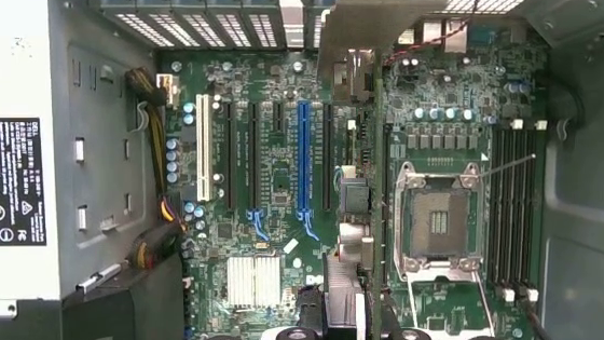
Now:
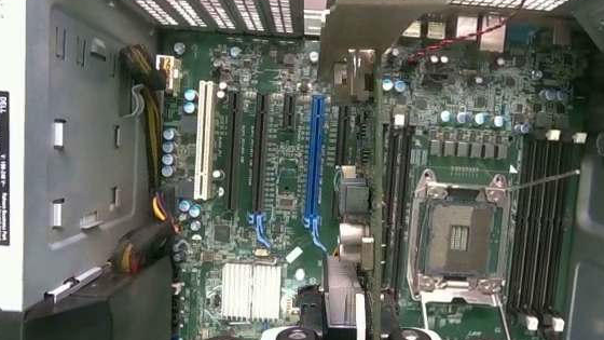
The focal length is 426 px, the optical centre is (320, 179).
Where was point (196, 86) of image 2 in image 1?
[194, 100]
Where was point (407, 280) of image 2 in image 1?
[394, 262]
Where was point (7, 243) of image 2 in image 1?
[44, 243]
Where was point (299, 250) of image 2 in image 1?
[295, 242]
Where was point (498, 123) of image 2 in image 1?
[468, 116]
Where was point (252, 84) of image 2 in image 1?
[244, 95]
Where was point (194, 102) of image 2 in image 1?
[192, 113]
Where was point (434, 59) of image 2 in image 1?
[405, 62]
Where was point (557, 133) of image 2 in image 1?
[520, 122]
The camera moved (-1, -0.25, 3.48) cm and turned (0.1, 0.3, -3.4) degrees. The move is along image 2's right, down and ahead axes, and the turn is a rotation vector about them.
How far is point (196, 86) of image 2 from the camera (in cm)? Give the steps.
In image 1: (194, 100)
Lens distortion: small
With the camera's turn undone = (194, 100) rotated by (-0.1, -0.3, 3.4) degrees = (197, 93)
Shift in y = 93 − 86 = 7 px, too small to triangulate
Depth ≈ 31.5 cm
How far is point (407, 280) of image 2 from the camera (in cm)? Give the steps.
In image 1: (394, 262)
Lens distortion: small
With the camera's turn undone = (394, 262) rotated by (-0.1, -0.3, 3.4) degrees = (387, 267)
Shift in x = 387 − 407 = -20 px
Pixels from centre = 387 − 320 = 67 px
Depth = (focal length × move right − pixels from centre × move ahead) ÷ shift = (426 × (-1) − 67 × 3.48) ÷ (-20) = (-426 − 233.16) ÷ (-20) = -659.16 ÷ (-20) = 33.0 cm
